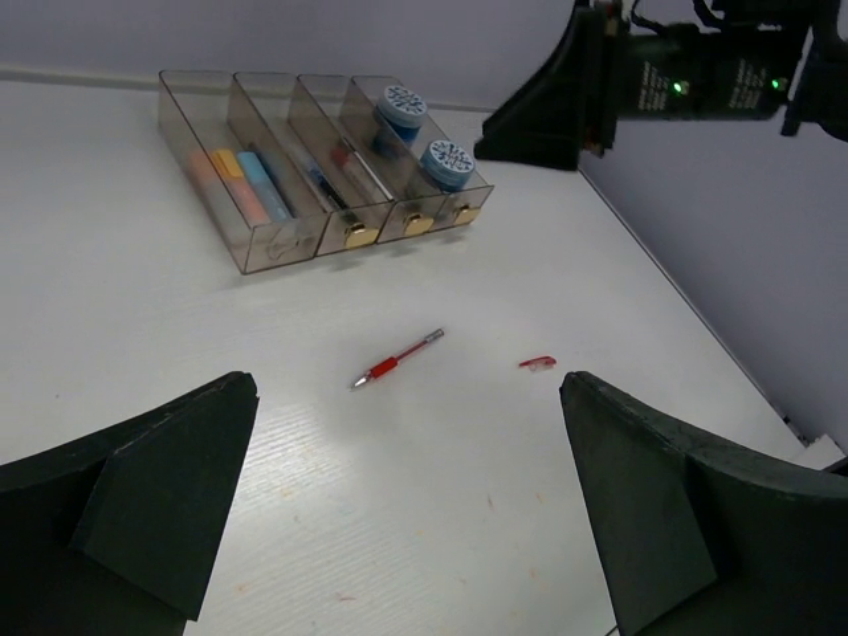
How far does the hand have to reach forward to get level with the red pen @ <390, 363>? ~20.2 cm
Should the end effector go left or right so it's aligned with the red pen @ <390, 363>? Left
